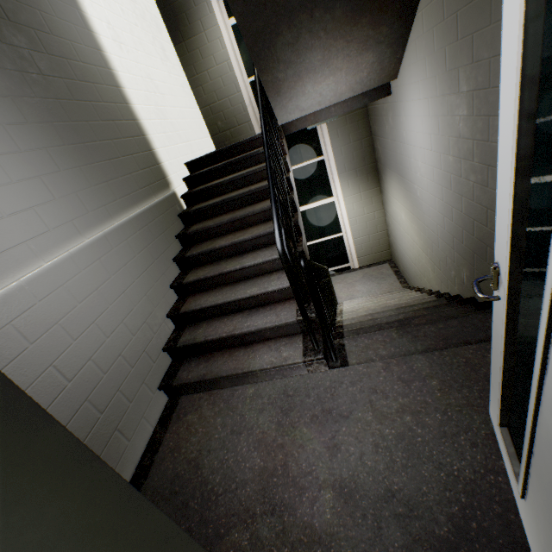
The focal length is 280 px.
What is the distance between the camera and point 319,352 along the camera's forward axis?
2.16 meters

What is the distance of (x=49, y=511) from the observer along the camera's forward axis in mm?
789

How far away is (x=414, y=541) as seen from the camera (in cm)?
125

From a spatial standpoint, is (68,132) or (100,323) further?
(68,132)

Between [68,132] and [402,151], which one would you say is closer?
[68,132]

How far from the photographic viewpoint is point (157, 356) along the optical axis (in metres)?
2.54

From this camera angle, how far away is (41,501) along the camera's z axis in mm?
776

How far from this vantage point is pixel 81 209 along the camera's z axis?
2.16 m

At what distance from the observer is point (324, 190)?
606 centimetres

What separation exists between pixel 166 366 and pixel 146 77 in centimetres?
371

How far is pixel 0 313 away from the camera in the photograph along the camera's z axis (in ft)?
4.90

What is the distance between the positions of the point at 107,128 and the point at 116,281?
61.4 inches

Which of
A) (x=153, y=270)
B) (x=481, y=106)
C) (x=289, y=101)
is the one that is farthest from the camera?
(x=289, y=101)

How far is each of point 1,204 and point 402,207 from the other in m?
4.76

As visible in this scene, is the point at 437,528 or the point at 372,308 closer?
the point at 437,528

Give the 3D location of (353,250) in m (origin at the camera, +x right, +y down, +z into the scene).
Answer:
(1.82, -0.60, 6.50)

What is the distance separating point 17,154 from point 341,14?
106 inches

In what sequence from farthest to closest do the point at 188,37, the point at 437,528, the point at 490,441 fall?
the point at 188,37, the point at 490,441, the point at 437,528

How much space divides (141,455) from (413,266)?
4631 millimetres

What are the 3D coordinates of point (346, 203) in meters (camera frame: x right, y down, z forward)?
(1.53, -1.56, 5.99)

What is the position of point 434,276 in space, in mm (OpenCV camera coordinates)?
(2218, 6, 3867)

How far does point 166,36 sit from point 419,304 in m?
5.79

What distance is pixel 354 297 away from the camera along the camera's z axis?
18.9 ft
